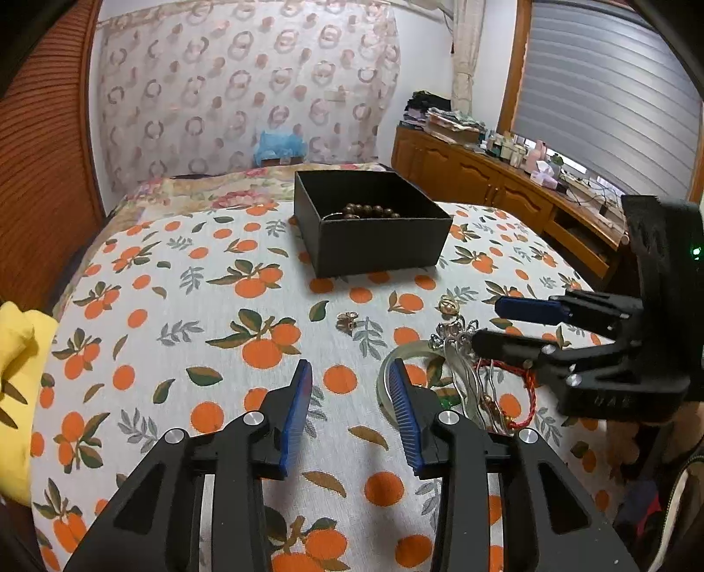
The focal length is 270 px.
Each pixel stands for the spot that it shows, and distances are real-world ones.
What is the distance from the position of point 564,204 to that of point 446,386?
52.37 inches

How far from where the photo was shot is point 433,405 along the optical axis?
3.44 inches

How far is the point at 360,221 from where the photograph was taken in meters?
0.204

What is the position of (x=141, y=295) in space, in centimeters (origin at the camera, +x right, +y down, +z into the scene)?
(-18.8, -0.3, 19.0)

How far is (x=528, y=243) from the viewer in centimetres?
36.6

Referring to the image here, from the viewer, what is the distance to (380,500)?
11.3cm

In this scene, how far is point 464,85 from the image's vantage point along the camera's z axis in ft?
4.873

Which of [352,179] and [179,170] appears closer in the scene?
[352,179]

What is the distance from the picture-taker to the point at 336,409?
5.97 inches

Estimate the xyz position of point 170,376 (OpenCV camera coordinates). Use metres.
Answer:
(-0.121, 0.052, 0.146)

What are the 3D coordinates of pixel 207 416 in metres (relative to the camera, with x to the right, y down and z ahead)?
(-0.085, 0.070, 0.133)

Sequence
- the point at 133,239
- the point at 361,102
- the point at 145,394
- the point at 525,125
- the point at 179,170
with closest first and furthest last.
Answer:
the point at 145,394 < the point at 133,239 < the point at 525,125 < the point at 179,170 < the point at 361,102

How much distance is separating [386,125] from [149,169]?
193.6cm

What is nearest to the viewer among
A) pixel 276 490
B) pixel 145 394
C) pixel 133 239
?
pixel 276 490

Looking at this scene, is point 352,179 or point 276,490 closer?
point 276,490

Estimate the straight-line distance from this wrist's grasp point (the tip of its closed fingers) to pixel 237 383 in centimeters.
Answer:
7.7

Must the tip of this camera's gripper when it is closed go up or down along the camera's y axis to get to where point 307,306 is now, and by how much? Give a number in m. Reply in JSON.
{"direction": "up", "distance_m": 0.030}

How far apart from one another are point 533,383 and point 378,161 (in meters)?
2.345

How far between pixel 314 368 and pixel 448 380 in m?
0.092

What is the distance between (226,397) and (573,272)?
492 mm

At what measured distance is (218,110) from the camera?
139.2 cm

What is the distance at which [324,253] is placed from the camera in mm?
216

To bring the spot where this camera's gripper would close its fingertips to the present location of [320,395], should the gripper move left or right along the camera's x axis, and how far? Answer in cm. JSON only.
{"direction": "left", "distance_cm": 1.9}

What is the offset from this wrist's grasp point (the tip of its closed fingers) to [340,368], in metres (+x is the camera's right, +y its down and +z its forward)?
(-0.007, 0.010, 0.043)

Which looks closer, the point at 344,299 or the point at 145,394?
the point at 145,394

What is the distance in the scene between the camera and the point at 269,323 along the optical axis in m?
0.192

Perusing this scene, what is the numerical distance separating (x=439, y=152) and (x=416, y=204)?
173.4cm
